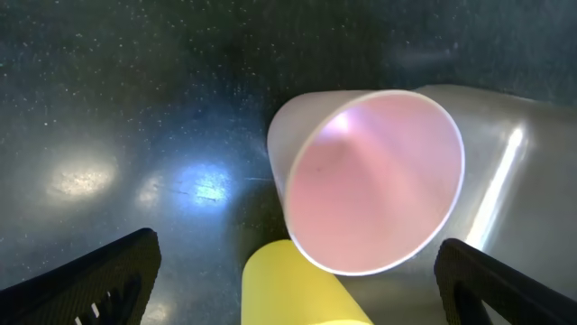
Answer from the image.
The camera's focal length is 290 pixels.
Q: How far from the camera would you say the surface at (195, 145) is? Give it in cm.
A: 16.4 centimetres
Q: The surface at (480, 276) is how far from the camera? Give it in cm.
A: 7.5 centimetres
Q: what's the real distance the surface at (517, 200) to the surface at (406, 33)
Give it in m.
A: 0.205 metres
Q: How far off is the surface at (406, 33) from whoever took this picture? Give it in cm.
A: 17.7 centimetres
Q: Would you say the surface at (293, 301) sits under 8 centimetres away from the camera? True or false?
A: false
